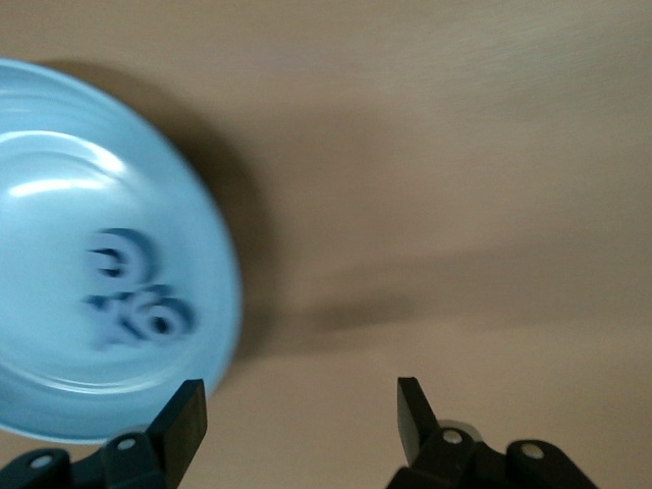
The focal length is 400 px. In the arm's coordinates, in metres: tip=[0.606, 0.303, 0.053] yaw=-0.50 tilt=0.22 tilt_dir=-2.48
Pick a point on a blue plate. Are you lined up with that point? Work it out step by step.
Blue plate: at (120, 280)
Going straight down, the gripper lands at: (316, 325)
Gap right in the image ≈ -0.098 m
Gap up in the image ≈ 0.030 m
Image right, in the arm's axes = (cos(yaw), sin(yaw)) = (cos(-0.50), sin(-0.50)) = (0.878, -0.479)
Image up, in the arm's axes = (-sin(yaw), cos(yaw)) = (0.479, 0.878)
Move = gap right × image right + gap up × image up = -0.098 × (0.878, -0.479) + 0.030 × (0.479, 0.878) = (-0.072, 0.073) m
Goal = tip + move = (0.606, 0.303) + (-0.072, 0.073) = (0.534, 0.376) m
Length of the move = √((-0.072)² + 0.073²) = 0.103 m
Lined up (within 0.02 m)? 0.103 ≥ 0.02, so no
